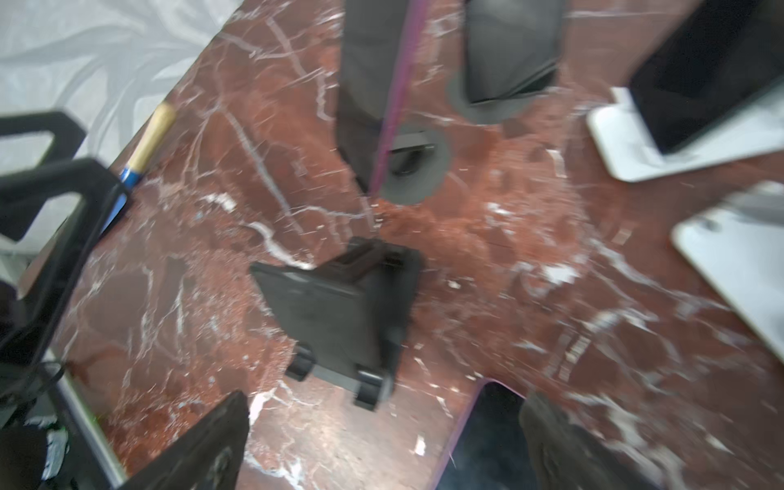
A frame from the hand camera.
The distance from the fingertips to the black stand at x=341, y=307 is 2 inches.
